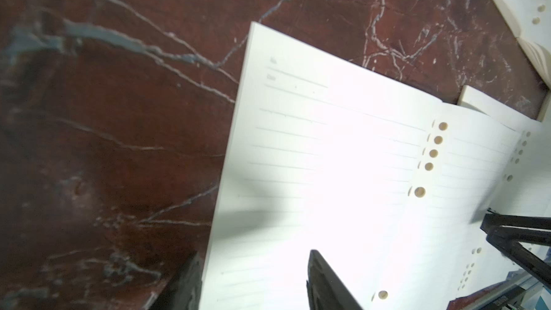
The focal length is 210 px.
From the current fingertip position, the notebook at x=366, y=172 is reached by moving 72 mm to the right, 12 mm up and 47 mm forward.
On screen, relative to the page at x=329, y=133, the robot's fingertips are lower.
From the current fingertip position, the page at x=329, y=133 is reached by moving 42 mm to the right, 40 mm up and 41 mm forward.
